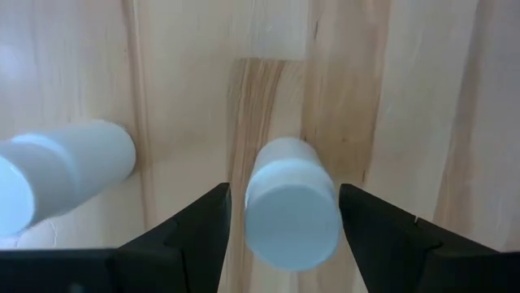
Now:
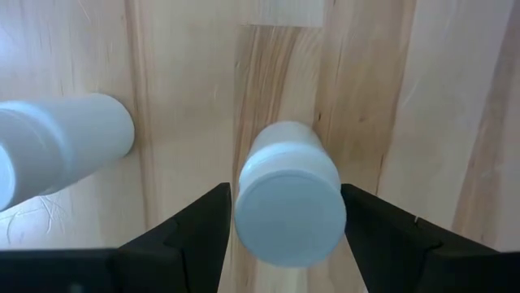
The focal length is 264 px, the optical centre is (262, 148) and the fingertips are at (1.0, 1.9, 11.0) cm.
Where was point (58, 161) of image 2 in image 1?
[69, 185]
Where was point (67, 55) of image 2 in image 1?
[73, 85]
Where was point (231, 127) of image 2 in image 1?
[225, 147]
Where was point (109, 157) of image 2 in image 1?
[113, 178]
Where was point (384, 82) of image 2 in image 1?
[362, 107]
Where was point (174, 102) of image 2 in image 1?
[172, 127]
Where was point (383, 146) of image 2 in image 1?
[364, 163]
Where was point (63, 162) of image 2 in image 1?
[73, 185]
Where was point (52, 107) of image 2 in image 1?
[62, 135]
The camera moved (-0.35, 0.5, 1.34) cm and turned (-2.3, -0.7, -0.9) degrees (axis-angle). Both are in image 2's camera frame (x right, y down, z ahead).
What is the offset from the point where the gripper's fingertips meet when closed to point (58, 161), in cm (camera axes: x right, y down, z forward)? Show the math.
Match in image 1: (69, 185)
Lens distortion: small
Corrected for the turn = (69, 185) rotated by (2.3, 0.7, 0.9) degrees = (74, 171)
Shift in x = 74 − 58 = 16 px
Pixels from centre = 74 − 262 = -188 px
Depth = (focal length × move right − pixels from centre × move ahead) ÷ shift = (264 × (-0.35) − (-188) × 1.34) ÷ 16 = (-92.4 − (-251.92)) ÷ 16 = 159.52 ÷ 16 = 10.0 cm
Right of the camera = (x − centre x) × depth ÷ focal length = (58 − 262) × 10.0 ÷ 264 = -7.7 cm
Down from the camera = (y − centre y) × depth ÷ focal length = (161 − 148) × 10.0 ÷ 264 = 0.5 cm
Offset = (right, down, depth) − fingertips = (-7.7, 0.5, 10.0) − (1.0, 1.9, 11.0) = (-8.7, -1.4, -1.0) cm
Between the fingers? no
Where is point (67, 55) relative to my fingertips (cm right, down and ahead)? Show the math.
Match in image 1: (73, 85)
Lens distortion: small
Corrected for the turn = (73, 85) rotated by (2.3, 0.7, 0.9) degrees = (77, 71)
Shift in y = 71 − 55 = 16 px
Pixels from centre = 71 − 148 = -77 px
Depth = (focal length × move down − pixels from centre × move ahead) ÷ shift = (264 × 0.5 − (-77) × 1.34) ÷ 16 = (132 − (-103.18)) ÷ 16 = 235.18 ÷ 16 = 14.7 cm
Right of the camera ≈ -11.0 cm
Down from the camera ≈ -5.3 cm
Offset = (right, down, depth) − fingertips = (-11.0, -5.3, 14.7) − (1.0, 1.9, 11.0) = (-12.0, -7.2, 3.7) cm
Between the fingers? no
